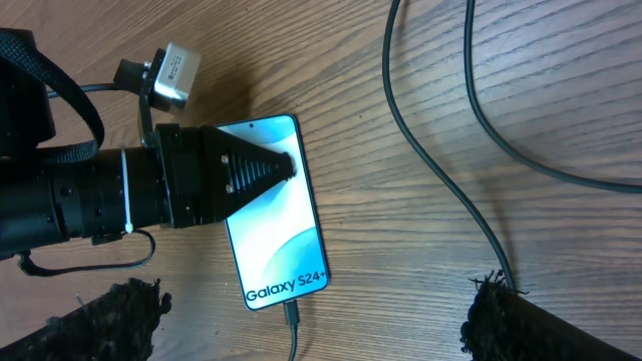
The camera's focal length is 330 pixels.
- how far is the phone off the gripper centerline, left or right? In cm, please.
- left 3.9 centimetres
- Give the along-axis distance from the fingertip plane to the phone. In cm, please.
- 16.6 centimetres
